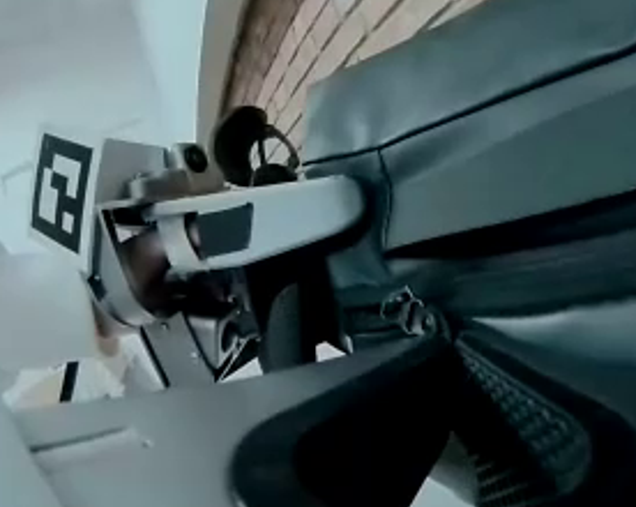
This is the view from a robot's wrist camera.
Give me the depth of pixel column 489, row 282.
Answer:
roughly 11.5cm
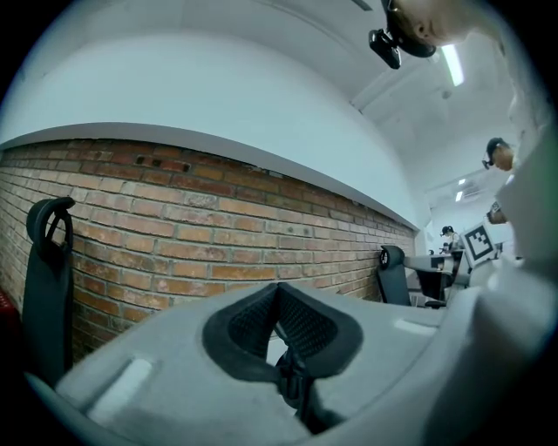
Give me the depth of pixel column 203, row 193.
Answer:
roughly 42.0cm
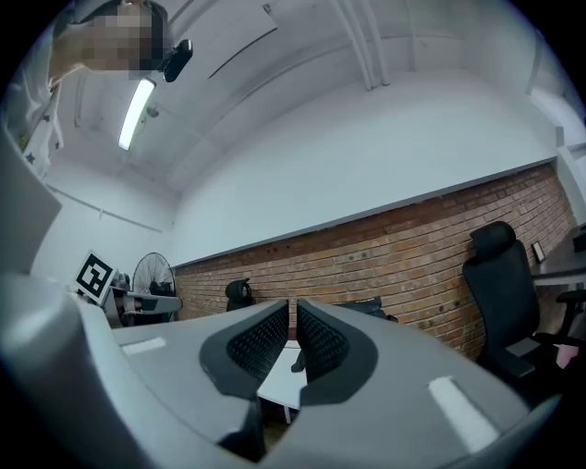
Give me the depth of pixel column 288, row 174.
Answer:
roughly 109.4cm
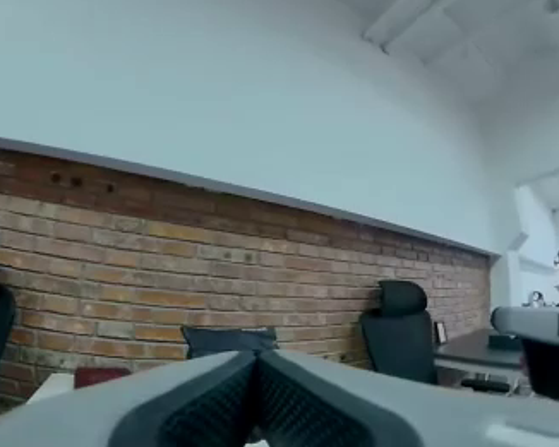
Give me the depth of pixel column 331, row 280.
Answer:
roughly 114.2cm
